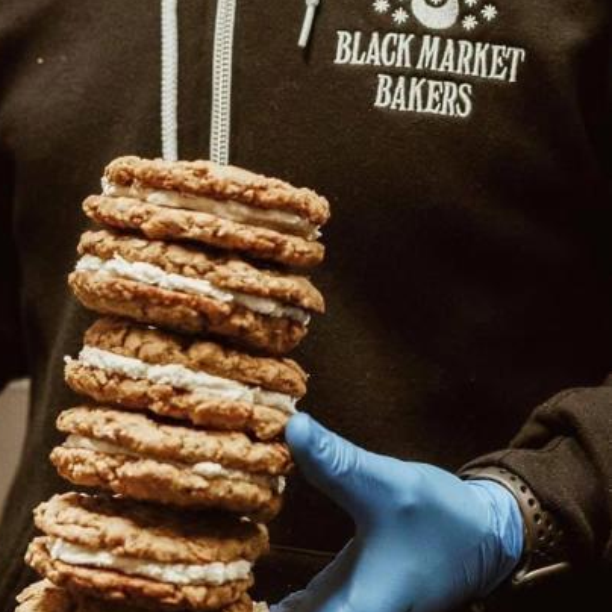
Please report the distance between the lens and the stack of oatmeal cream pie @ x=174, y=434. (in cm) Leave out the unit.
75.9
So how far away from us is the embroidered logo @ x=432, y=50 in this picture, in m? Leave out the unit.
0.927
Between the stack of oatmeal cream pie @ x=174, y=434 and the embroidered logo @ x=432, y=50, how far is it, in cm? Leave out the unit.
26.5
